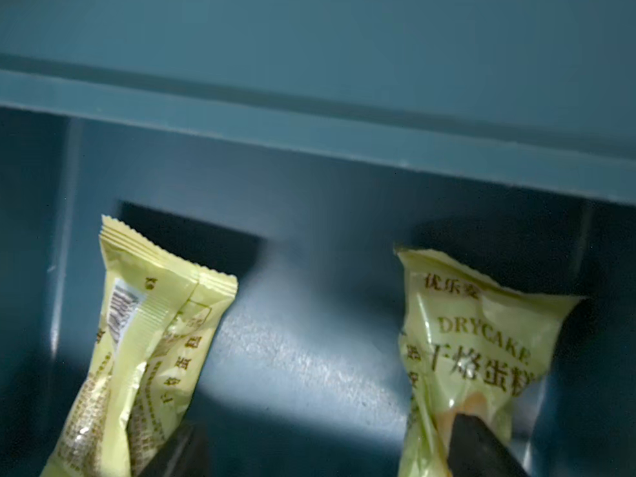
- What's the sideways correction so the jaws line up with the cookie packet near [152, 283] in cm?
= 5.5 to the left
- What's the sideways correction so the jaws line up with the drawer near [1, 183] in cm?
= 9.8 to the left
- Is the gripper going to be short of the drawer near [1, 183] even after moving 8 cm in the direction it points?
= No
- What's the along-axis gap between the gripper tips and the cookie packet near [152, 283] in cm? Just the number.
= 4.8
